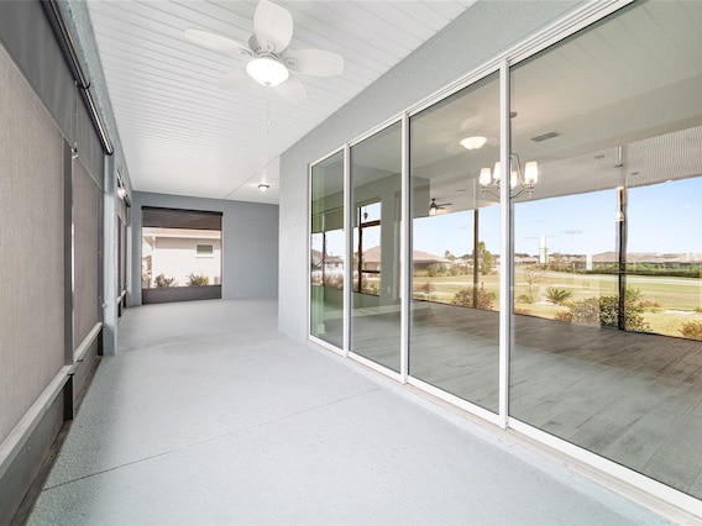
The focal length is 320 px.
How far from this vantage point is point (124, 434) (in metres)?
2.19

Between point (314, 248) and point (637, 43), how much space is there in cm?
364

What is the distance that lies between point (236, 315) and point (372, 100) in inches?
211

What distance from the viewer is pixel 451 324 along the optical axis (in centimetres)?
377

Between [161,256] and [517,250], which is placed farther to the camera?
[161,256]

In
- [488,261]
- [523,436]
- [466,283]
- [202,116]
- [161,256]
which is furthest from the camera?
[161,256]

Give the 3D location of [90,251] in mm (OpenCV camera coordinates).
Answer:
(-2887, -131, 3452)

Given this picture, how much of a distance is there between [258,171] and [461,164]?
4834 mm

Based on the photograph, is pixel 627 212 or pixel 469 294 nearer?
pixel 627 212

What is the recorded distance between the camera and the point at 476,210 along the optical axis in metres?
2.76

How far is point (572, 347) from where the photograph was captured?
3674 mm

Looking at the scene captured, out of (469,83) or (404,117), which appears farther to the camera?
(404,117)

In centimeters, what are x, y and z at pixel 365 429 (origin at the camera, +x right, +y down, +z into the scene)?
(10, 121, 235)

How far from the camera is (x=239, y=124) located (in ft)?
14.2

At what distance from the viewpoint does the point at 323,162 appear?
4533 millimetres

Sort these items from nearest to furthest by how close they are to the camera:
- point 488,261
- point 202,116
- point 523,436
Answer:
1. point 523,436
2. point 488,261
3. point 202,116

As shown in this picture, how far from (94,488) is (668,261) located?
11.3 feet

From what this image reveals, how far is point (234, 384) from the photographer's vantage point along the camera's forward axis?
312cm

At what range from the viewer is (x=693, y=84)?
1.62 m

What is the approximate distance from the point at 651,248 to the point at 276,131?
4.28 metres

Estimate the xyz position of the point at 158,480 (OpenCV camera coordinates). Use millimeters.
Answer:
(-1062, 1200, 1734)

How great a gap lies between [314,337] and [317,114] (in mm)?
2990

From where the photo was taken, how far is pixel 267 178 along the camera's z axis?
727cm
